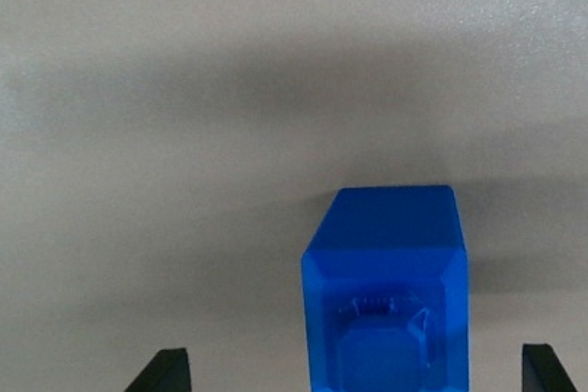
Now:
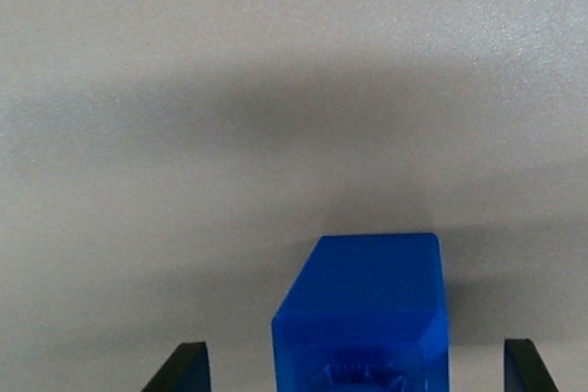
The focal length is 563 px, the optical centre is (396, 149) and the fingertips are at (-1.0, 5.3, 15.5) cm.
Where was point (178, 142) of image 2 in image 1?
[198, 104]
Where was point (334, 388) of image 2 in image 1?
[360, 319]
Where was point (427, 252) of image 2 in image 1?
[443, 201]
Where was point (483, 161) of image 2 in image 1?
[498, 116]
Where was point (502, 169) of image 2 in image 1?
[516, 124]
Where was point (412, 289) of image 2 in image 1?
[433, 231]
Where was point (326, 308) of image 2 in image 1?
[352, 247]
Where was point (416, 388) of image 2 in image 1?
[438, 320]
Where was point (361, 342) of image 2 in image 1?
[386, 278]
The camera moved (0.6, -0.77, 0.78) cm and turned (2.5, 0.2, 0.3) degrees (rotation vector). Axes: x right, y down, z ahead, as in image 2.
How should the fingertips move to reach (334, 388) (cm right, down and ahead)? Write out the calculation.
Match in image 1: (360, 319)
Lens distortion: small
Corrected for the turn = (360, 319) rotated by (-2.5, -0.2, -0.3) degrees = (358, 346)
Disparity in y = 346 - 388 = -42 px
Pixels from centre = 346 - 149 = 197 px
Depth = (focal length × move down - pixels from centre × move ahead) / disparity = (563 × (-0.77) - 197 × 0.78) / (-42) = (-433.51 - 153.66) / (-42) = -587.17 / (-42) = 14.0 cm
Right of the camera = (x - centre x) × depth / focal length = (334 - 396) × 14.0 / 563 = -1.5 cm
Down from the camera = (y - centre y) × depth / focal length = (388 - 149) × 14.0 / 563 = 5.9 cm
Offset = (right, down, depth) - fingertips = (-1.5, 5.9, 14.0) - (-1.0, 5.3, 15.5) = (-0.5, 0.6, -1.5) cm
Between the fingers? yes
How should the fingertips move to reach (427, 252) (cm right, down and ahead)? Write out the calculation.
Match in image 1: (443, 201)
Lens distortion: small
Corrected for the turn = (443, 201) rotated by (-2.5, -0.2, -0.3) degrees = (442, 226)
Disparity in y = 226 - 252 = -26 px
Pixels from centre = 226 - 149 = 77 px
Depth = (focal length × move down - pixels from centre × move ahead) / disparity = (563 × (-0.77) - 77 × 0.78) / (-26) = (-433.51 - 60.06) / (-26) = -493.57 / (-26) = 19.0 cm
Right of the camera = (x - centre x) × depth / focal length = (427 - 396) × 19.0 / 563 = 1.0 cm
Down from the camera = (y - centre y) × depth / focal length = (252 - 149) × 19.0 / 563 = 3.5 cm
Offset = (right, down, depth) - fingertips = (1.0, 3.5, 19.0) - (-1.0, 5.3, 15.5) = (2.0, -1.8, 3.5) cm
Between the fingers? no
